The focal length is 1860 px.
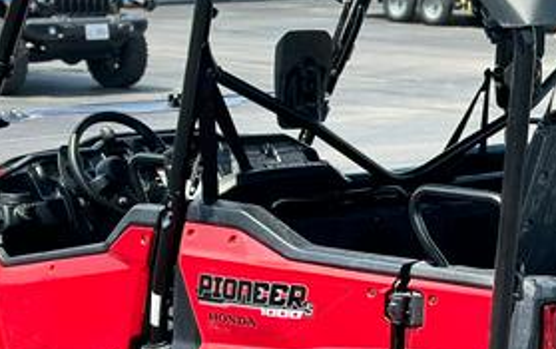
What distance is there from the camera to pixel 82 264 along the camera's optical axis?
5518 millimetres

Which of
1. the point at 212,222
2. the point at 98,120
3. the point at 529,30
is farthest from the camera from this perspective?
the point at 98,120

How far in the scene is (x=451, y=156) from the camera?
595 centimetres

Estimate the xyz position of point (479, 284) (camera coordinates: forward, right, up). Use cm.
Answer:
(450, 49, -27)

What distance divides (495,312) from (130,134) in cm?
229

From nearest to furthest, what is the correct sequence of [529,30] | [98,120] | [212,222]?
[529,30] < [212,222] < [98,120]

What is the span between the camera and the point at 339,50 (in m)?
6.07

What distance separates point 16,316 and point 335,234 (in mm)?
1006

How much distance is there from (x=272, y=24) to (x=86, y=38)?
1090 centimetres

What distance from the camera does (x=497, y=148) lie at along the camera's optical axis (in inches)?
241

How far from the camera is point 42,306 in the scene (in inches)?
222

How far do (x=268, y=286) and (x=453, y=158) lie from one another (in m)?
1.23

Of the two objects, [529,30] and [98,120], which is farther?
[98,120]

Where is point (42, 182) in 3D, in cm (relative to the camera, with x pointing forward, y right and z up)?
(621, -77, -3)

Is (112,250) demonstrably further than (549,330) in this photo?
Yes

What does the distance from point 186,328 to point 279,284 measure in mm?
418

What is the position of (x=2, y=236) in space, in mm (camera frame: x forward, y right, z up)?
(5997, -873, -198)

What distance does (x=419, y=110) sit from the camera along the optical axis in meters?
19.1

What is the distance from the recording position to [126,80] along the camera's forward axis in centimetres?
2124

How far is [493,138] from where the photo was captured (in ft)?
20.7

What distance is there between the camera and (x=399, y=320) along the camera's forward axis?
4.62 meters

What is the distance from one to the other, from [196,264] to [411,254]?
100cm

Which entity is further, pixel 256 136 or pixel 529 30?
pixel 256 136
